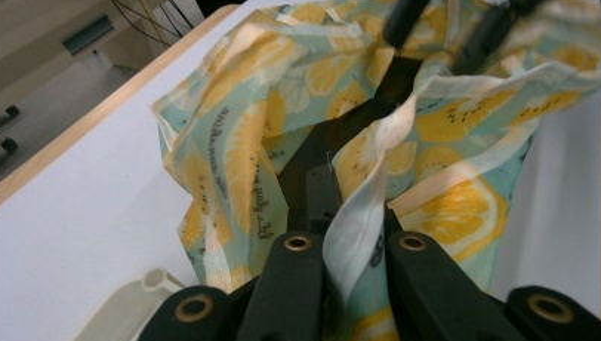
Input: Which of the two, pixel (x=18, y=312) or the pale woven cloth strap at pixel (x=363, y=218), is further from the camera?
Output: Pixel (x=18, y=312).
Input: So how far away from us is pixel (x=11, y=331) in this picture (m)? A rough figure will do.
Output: 0.24 m.
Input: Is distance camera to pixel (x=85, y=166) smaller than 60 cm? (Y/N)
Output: Y.
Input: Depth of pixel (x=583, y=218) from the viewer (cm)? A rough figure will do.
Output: 21 cm.
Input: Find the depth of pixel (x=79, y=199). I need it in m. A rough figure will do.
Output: 0.32 m.
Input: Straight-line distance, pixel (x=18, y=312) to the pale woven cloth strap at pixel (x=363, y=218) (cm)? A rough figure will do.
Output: 31 cm.
